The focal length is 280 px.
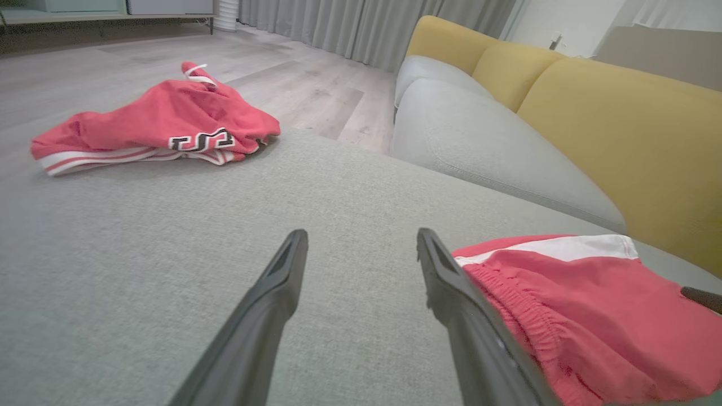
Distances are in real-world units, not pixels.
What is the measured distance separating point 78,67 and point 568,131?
2185mm

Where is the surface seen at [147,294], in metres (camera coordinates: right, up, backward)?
(-0.139, -0.052, -0.175)

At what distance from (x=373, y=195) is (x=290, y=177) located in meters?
0.10

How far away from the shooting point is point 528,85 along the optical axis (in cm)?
148.0

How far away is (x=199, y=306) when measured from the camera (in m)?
0.18

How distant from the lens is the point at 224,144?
289 millimetres

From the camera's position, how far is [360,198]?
31.2 cm

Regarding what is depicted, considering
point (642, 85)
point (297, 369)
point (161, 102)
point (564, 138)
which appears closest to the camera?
point (297, 369)

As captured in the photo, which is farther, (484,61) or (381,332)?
(484,61)

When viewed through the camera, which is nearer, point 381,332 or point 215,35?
point 381,332

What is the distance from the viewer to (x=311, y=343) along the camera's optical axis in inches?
7.01

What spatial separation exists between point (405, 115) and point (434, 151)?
528 millimetres

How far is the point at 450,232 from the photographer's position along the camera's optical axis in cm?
30.3

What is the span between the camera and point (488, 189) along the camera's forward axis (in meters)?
0.45

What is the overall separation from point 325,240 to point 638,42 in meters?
1.83

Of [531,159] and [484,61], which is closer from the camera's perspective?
[531,159]

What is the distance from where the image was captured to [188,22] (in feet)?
8.16

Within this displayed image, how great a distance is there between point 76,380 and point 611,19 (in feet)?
7.46

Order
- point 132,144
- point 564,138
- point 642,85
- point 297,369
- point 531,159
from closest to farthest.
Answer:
point 297,369
point 132,144
point 531,159
point 642,85
point 564,138

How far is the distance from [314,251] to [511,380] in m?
0.19

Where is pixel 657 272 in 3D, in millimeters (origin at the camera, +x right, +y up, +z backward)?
(428, -83, -378)

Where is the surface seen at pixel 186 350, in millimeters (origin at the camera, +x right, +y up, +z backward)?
(-103, -79, -158)

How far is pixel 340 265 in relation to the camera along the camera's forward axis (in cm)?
23.0
